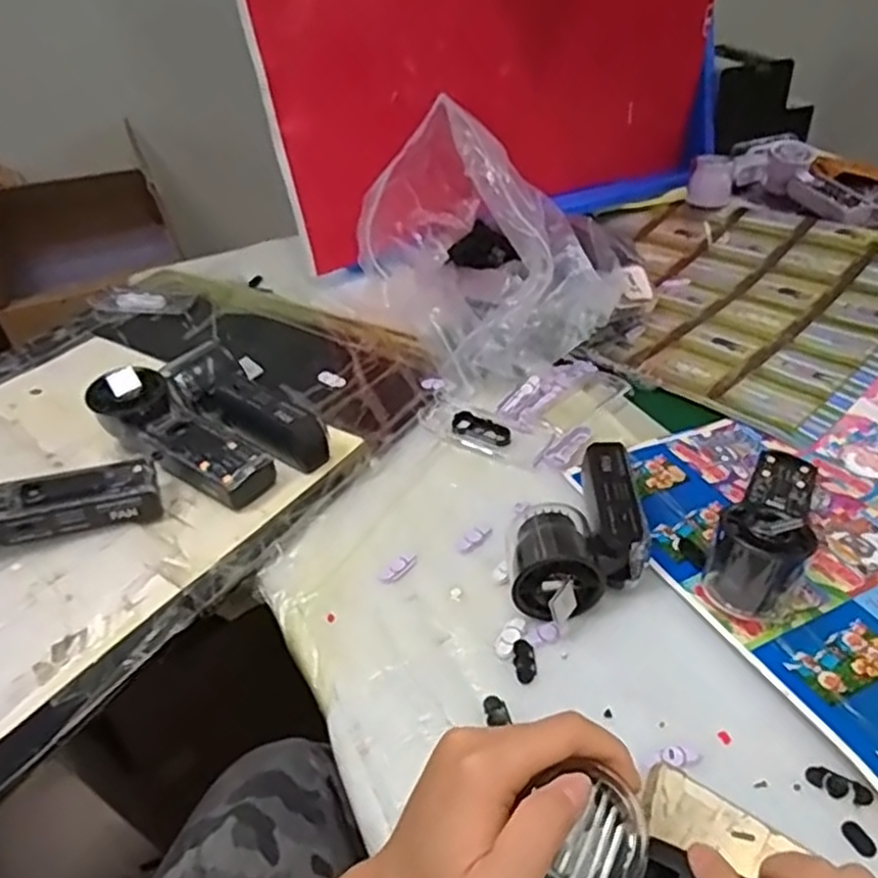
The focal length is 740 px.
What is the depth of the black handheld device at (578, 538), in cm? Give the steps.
Edges: (632, 475), (515, 607)
Physical size ≈ 11.8 cm
Apparent size = √((632 - 515)² + (607 - 475)²) = 176 px
Distance = focal length · physical size / apparent size = 740 · 11.8 / 176 = 49.6 cm
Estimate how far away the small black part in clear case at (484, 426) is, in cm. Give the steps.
Edges: (452, 419), (511, 441)
Physical size ≈ 5.2 cm
Apparent size = √((511 - 452)² + (441 - 419)²) = 63 px
Distance = focal length · physical size / apparent size = 740 · 5.2 / 63 = 61.1 cm
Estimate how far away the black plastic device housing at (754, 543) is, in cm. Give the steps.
Edges: (810, 464), (720, 608)
Physical size ≈ 11.4 cm
Apparent size = √((810 - 720)² + (608 - 464)²) = 170 px
Distance = focal length · physical size / apparent size = 740 · 11.4 / 170 = 49.6 cm
